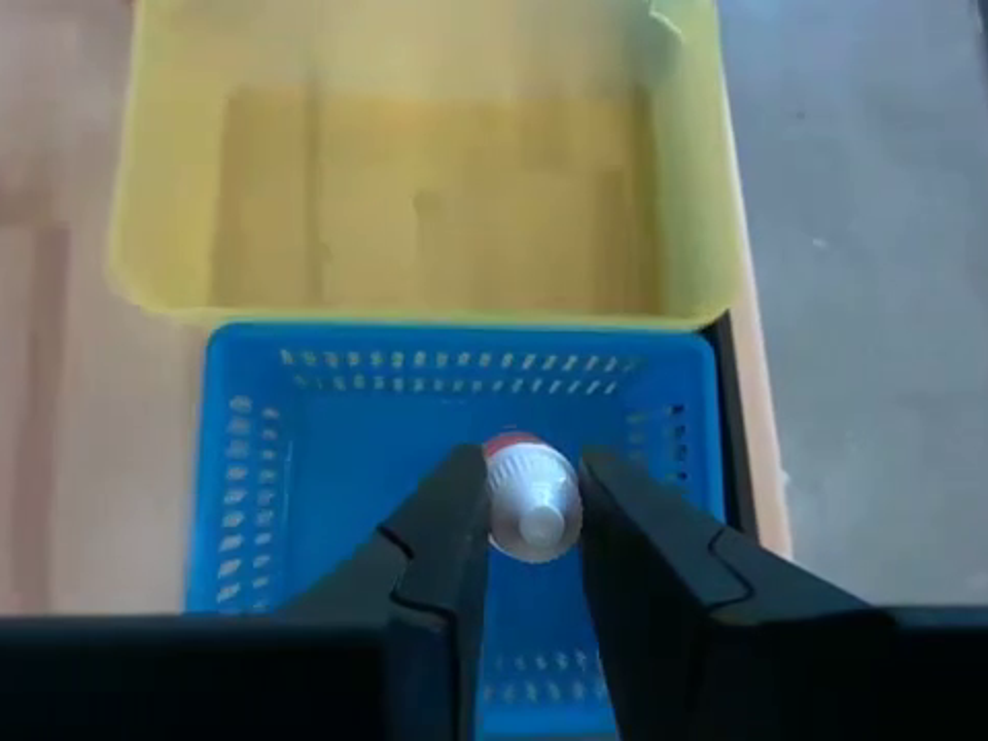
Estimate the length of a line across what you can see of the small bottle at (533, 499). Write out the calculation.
True size ≈ 2.0 cm
Edges: (530, 436), (537, 563)
Apparent size = sqrt((537 - 530)^2 + (563 - 436)^2) = 127 px
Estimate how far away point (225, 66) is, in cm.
27.1
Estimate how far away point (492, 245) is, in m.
0.267
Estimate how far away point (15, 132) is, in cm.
25.8
